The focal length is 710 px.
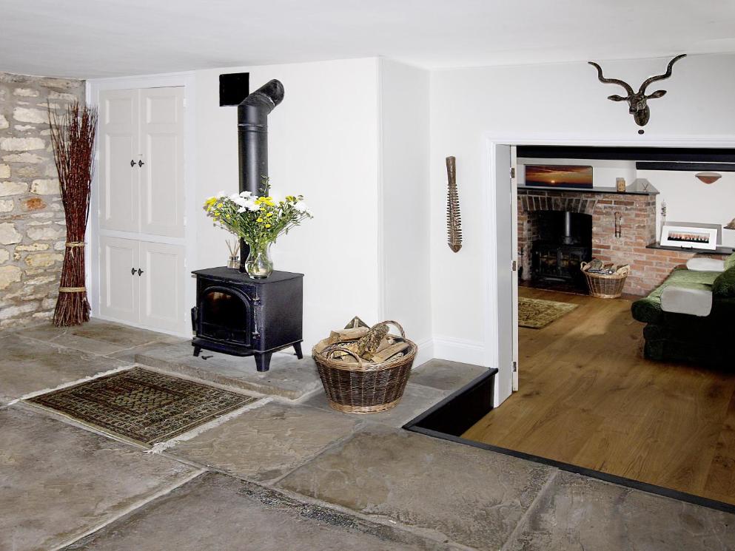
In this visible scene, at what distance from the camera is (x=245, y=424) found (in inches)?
151

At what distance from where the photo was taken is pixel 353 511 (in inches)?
116

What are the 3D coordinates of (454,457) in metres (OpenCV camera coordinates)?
(0.42, 0.89, 3.46)

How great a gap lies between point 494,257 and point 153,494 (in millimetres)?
2780

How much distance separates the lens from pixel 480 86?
15.6ft

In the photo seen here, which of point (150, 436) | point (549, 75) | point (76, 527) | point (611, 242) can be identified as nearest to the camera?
point (76, 527)

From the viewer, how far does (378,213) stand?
4496mm

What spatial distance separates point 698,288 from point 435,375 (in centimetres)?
303

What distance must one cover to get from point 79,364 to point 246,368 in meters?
1.20

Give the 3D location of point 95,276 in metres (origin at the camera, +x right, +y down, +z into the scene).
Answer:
(-2.33, 0.01, 6.08)

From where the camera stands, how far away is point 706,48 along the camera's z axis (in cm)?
384

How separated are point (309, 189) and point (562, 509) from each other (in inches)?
105

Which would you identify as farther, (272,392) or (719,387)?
(719,387)

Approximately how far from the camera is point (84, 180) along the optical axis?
5823mm

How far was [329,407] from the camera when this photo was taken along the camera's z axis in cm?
412

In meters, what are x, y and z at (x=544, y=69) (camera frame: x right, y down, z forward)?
(1.13, -1.31, 4.50)

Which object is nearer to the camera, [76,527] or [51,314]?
[76,527]

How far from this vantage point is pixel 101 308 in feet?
19.8

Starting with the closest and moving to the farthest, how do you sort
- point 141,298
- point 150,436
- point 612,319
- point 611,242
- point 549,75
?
point 150,436
point 549,75
point 141,298
point 612,319
point 611,242

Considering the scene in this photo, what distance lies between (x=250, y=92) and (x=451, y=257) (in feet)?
5.97

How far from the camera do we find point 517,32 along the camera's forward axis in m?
3.55

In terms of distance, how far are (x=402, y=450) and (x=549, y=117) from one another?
2.34 metres

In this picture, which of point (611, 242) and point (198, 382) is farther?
point (611, 242)
